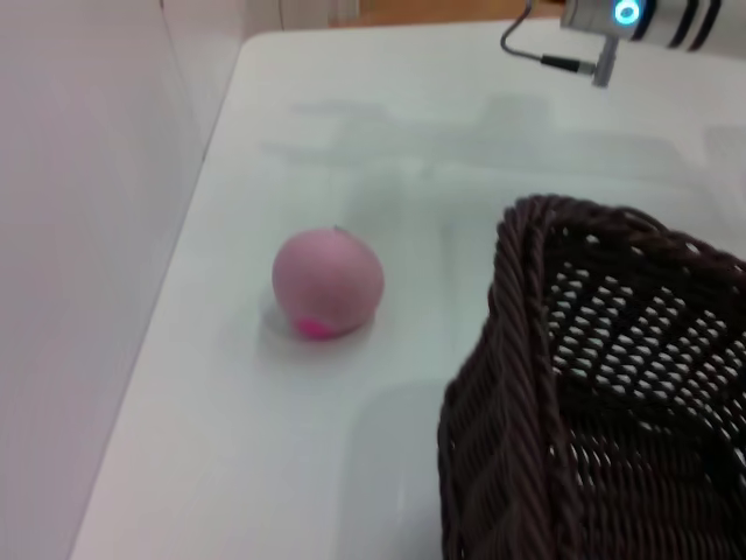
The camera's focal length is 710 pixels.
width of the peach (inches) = 2.9
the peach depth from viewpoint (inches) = 18.0
